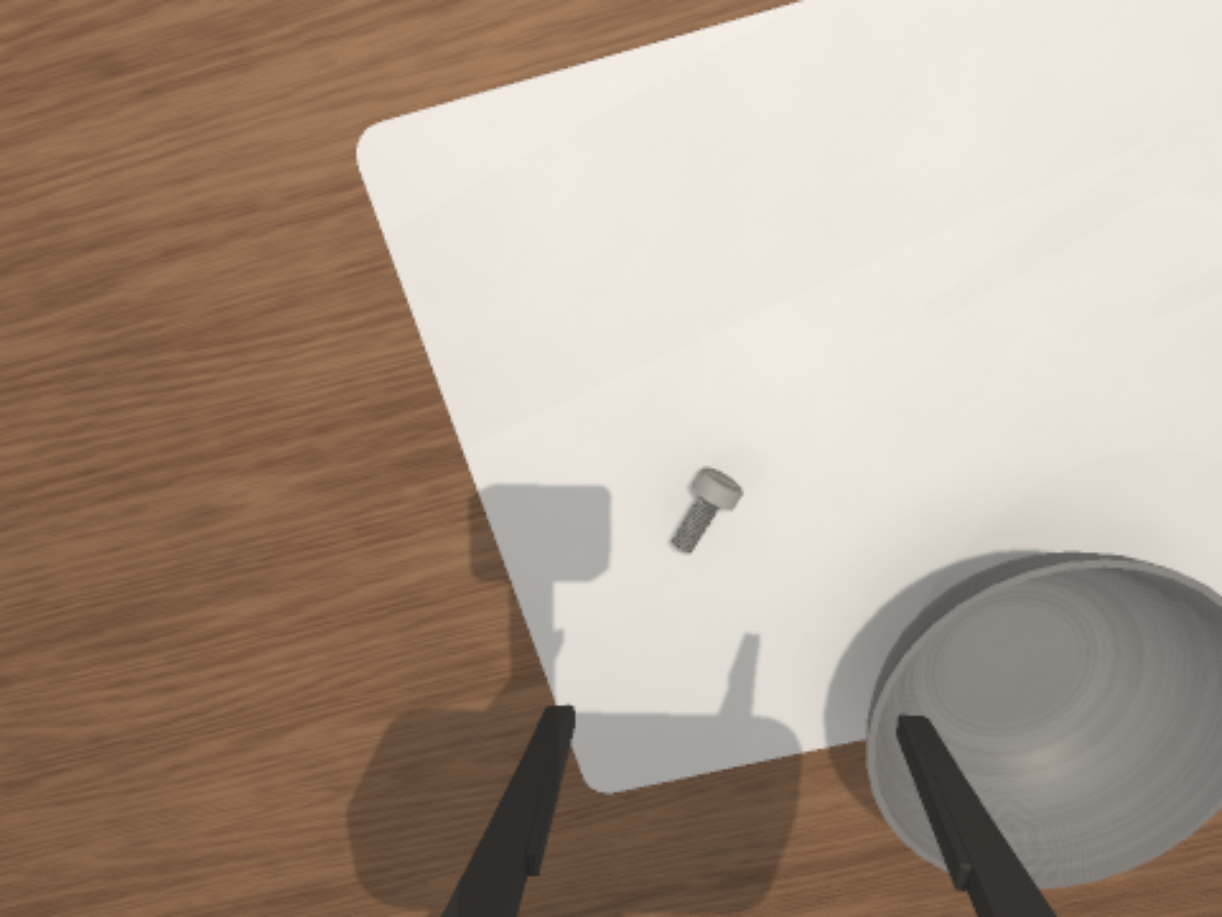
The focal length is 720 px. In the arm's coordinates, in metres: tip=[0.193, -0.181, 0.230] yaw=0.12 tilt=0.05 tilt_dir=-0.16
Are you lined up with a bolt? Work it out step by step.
Bolt: at (706, 505)
Where the gripper would land: (703, 495)
Error right in the picture ≈ 0.001 m
Error up in the picture ≈ -0.004 m
Picture right, in the arm's axes = (cos(yaw), sin(yaw)) = (cos(0.12), sin(0.12)) = (0.993, 0.120)
Picture up, in the arm's axes = (-sin(yaw), cos(yaw)) = (-0.120, 0.993)
Move = error right × picture right + error up × picture up = 0.001 × (0.993, 0.120) + (-0.004) × (-0.120, 0.993) = (0.001, -0.004) m
Target = tip + move = (0.193, -0.181) + (0.001, -0.004) = (0.194, -0.185) m
Length of the move = √(0.001² + (-0.004)²) = 0.004 m
Lined up (within 0.02 m)? 0.004 < 0.02, so yes
